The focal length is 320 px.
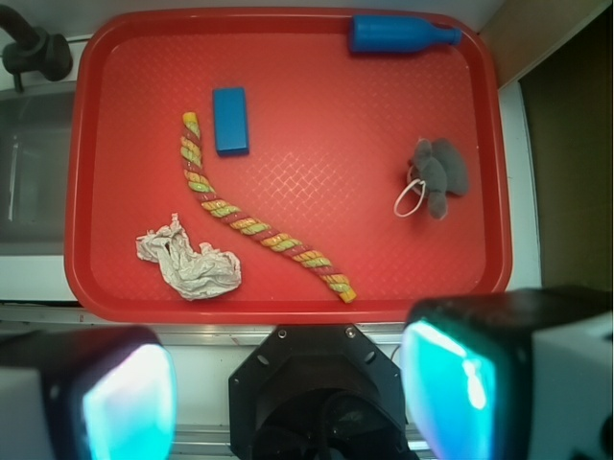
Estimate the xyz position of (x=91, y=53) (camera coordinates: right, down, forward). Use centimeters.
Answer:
(-19.3, -17.5, 28.6)

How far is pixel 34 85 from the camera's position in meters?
0.30

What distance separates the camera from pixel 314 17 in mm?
301

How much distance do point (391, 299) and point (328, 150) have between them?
15.2 cm

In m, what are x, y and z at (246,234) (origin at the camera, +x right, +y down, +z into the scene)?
(-0.042, 0.000, 0.291)

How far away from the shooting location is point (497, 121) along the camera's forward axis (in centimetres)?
30.0

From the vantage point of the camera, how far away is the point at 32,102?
0.980ft

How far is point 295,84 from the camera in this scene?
307mm

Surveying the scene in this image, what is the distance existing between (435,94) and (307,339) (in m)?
0.27

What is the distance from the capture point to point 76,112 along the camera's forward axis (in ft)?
0.93

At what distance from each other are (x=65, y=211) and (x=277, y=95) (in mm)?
227

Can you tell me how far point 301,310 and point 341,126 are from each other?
0.18 metres

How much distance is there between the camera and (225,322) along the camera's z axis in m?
0.28

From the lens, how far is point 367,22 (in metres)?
0.29

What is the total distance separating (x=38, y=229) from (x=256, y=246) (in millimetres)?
215

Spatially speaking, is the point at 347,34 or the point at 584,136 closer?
the point at 584,136

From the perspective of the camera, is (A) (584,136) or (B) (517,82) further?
(B) (517,82)

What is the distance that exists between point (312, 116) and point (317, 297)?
0.17 metres

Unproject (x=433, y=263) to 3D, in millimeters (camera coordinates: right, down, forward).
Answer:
(134, 27, 297)

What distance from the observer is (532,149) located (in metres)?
0.31
